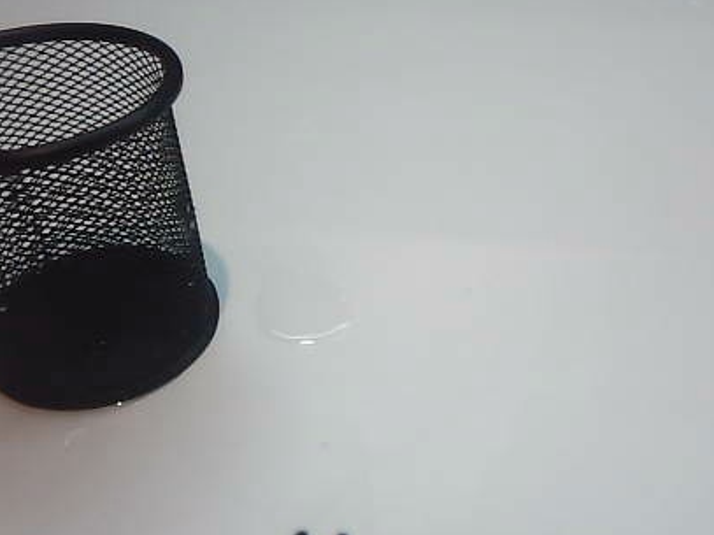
Looking at point <567, 7> and point <567, 346>, the one further back is point <567, 7>.
Relative to the camera, point <520, 137> sits at a depth of 40.3 centimetres.
From the lens, point <441, 107> is about 43.0 centimetres away.
The distance between the lens and point <183, 200> is 26.4 centimetres.
Point <311, 328> sits 29.8 centimetres from the camera.
In the real scene, point <311, 328> and point <567, 7> are separated by 35.1 centimetres, point to point.
The camera is separated from point <481, 328> by 29.5 centimetres.
